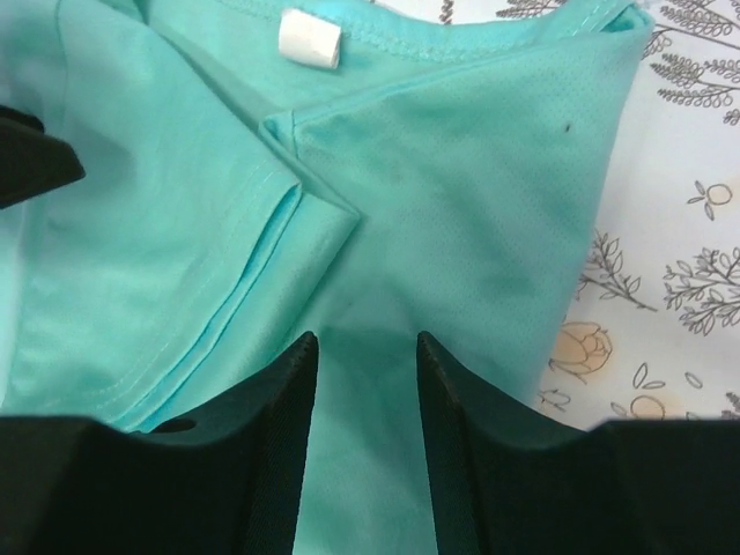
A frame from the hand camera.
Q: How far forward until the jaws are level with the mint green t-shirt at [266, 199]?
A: 34 millimeters
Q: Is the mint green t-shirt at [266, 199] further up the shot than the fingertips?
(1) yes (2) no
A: (1) yes
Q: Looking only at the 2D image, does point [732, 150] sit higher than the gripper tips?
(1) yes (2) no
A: (1) yes
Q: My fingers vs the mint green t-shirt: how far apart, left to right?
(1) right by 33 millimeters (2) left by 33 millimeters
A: (2) left by 33 millimeters
